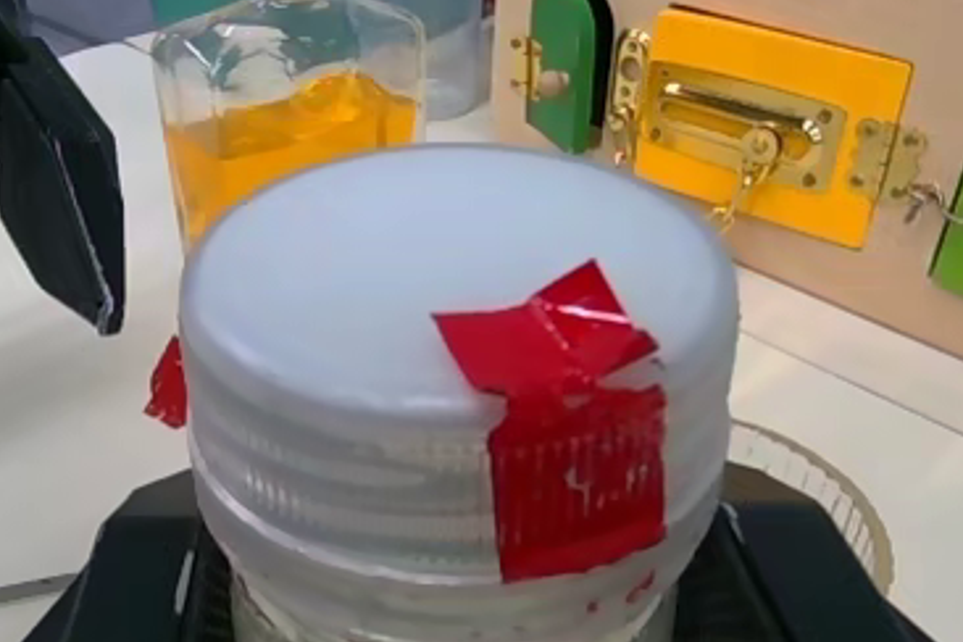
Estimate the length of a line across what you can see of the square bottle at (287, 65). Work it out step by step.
Actual size ≈ 10.0 cm
Edge pixels: (163, 125), (400, 12)
Size in the image = √((400 − 163)² + (125 − 12)²) = 263 px
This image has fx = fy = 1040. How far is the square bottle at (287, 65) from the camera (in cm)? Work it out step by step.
Depth = focal length × actual size ÷ size in the image = 1040 × 10.0 ÷ 263 = 39.5 cm
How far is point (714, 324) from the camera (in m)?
0.06
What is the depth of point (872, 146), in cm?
37.7
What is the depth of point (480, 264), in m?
0.06
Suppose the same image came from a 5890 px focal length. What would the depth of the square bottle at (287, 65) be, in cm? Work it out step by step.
Depth = focal length × actual size ÷ size in the image = 5890 × 10.0 ÷ 263 = 224.0 cm
